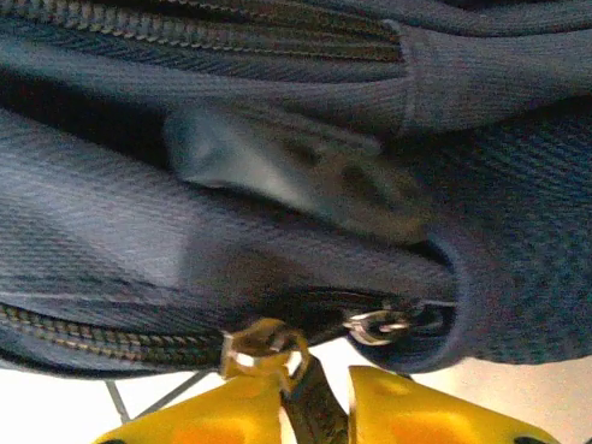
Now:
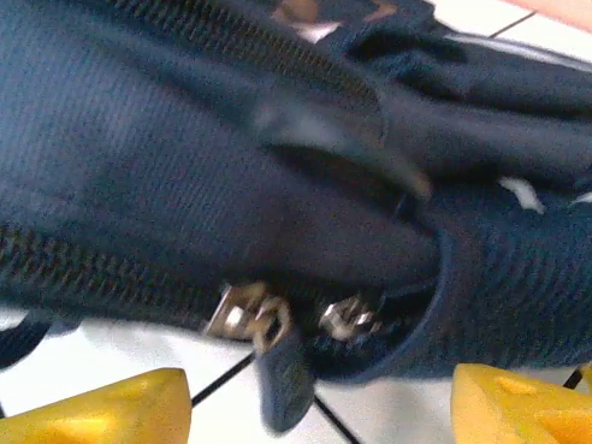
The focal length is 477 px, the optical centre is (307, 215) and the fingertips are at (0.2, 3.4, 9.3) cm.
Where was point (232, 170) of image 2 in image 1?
[162, 227]
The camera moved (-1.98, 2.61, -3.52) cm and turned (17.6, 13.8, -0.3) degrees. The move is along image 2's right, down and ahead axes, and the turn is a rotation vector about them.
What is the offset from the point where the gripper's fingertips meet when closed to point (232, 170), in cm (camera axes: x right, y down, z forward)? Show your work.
Same point in image 1: (162, 227)
Lens distortion: small
With the camera's turn undone = (162, 227) rotated by (-17.6, -13.8, 0.3) degrees = (8, 390)
Parallax in x = 8 - 232 = -224 px
Pixels from centre = 8 - 307 = -299 px
Depth = (focal length · move right - pixels from centre · move ahead) / parallax = (477 · (-1.98) - (-299) · (-3.52)) / (-224) = (-944.46 - 1052.48) / (-224) = -1996.94 / (-224) = 8.9 cm
Right of the camera = (x - centre x) · depth / focal length = (232 - 307) · 8.9 / 477 = -1.4 cm
Down from the camera = (y - centre y) · depth / focal length = (170 - 215) · 8.9 / 477 = -0.8 cm
From the fingertips = (right, down, depth) - fingertips = (-1.4, -0.8, 8.9) - (0.2, 3.4, 9.3) = (-1.6, -4.2, -0.4) cm
Between the fingers? no
